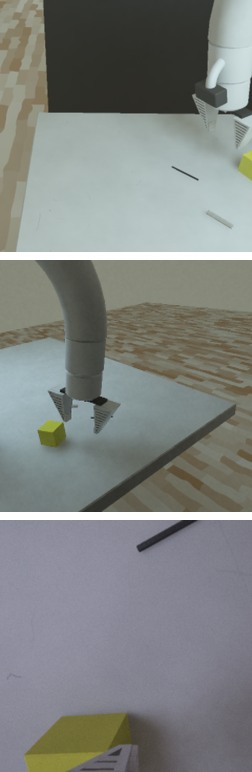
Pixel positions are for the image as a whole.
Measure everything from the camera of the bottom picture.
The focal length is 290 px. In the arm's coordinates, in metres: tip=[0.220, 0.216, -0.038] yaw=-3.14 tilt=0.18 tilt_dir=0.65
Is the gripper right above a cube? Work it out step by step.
Cube: pixel (78, 741)
Spot straight below the gripper: (218, 714)
Offset right in the image: about -0.059 m
Offset up in the image: about -0.003 m
Image right, in the arm's axes = (cos(yaw), sin(yaw)) = (cos(-3.14), sin(-3.14)) = (-1.000, -0.002)
Image up, in the arm's axes = (-sin(yaw), cos(yaw)) = (0.002, -1.000)
Move = offset right * image right + offset up * image up = -0.059 * (-1.000, -0.002) + (-0.003) * (0.002, -1.000) = (0.059, 0.003) m
New position = tip + move = (0.220, 0.216) + (0.059, 0.003) = (0.279, 0.219) m
Distance to move = sqrt(0.059^2 + 0.003^2) = 0.059 m
Lined up (within 0.02 m)? 0.059 >= 0.02, so no
